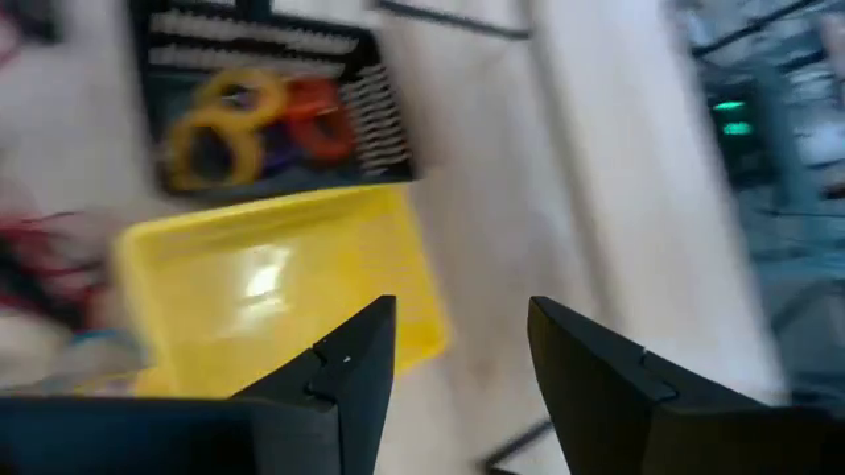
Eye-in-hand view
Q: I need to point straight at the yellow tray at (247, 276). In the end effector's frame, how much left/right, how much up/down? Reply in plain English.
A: You'd move 11.9 cm left and 5.9 cm down.
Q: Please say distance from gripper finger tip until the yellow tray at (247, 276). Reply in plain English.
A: Close to 19.5 cm.
